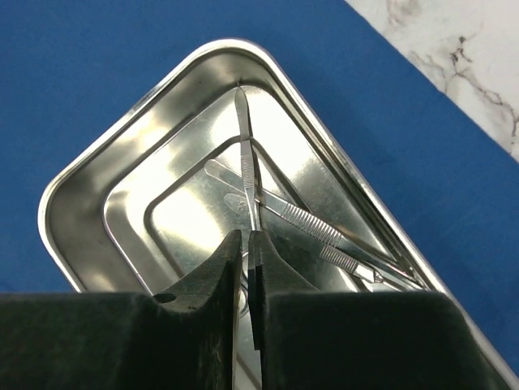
Operator: Is the gripper currently to the right of the shallow steel tray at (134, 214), so that it must move left? (Y/N)
Robot: Y
Operator: What is the remaining forward travel for the fingers to reach the shallow steel tray?
Robot: Approximately 4.5 centimetres
